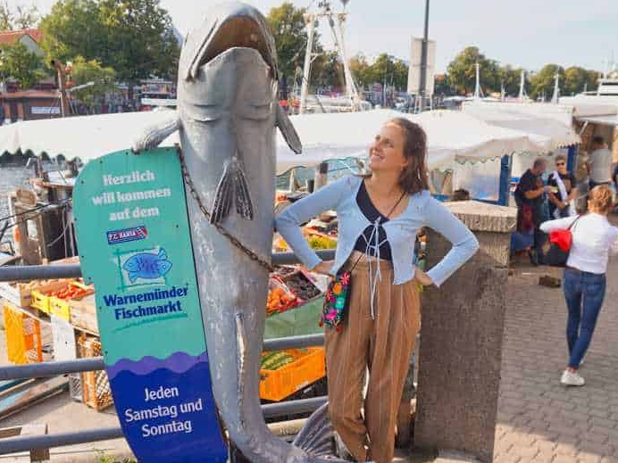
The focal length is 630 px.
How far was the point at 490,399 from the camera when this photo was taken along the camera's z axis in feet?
11.4

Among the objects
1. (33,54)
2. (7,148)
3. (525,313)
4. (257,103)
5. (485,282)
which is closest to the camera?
(257,103)

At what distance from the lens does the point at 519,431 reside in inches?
204

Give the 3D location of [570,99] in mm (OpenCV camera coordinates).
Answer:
(9094, -4601, 21763)

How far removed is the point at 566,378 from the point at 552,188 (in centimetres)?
515

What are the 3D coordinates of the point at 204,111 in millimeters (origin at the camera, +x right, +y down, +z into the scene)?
(-428, -493, 2607)

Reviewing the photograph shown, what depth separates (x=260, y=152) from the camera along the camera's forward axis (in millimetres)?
2747

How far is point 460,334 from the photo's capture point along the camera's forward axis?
3423 millimetres

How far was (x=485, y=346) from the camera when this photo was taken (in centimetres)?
340

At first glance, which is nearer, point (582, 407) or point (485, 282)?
point (485, 282)

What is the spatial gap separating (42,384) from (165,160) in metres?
6.48

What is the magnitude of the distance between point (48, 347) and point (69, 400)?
158 cm

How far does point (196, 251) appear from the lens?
9.17ft

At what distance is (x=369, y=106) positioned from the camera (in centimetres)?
2924

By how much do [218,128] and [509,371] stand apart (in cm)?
497

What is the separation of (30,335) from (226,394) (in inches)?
257

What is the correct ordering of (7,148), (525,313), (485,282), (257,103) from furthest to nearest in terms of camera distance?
(7,148), (525,313), (485,282), (257,103)

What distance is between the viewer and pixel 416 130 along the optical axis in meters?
2.94

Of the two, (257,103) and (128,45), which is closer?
(257,103)

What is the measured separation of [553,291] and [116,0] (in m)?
57.0

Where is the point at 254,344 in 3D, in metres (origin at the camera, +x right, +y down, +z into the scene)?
(-0.25, 0.51, 2.83)

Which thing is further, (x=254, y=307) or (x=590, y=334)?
(x=590, y=334)

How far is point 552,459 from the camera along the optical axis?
4.68 meters
